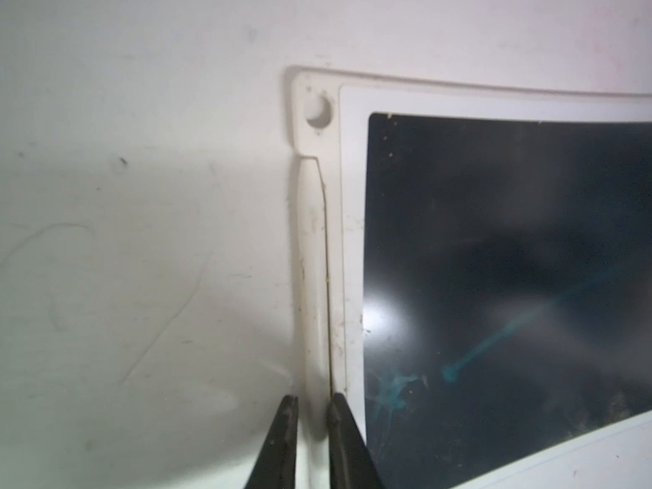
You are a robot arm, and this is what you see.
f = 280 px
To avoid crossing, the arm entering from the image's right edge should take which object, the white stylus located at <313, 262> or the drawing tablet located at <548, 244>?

the drawing tablet

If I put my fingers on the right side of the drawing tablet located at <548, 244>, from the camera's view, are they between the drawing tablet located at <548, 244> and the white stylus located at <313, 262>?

no

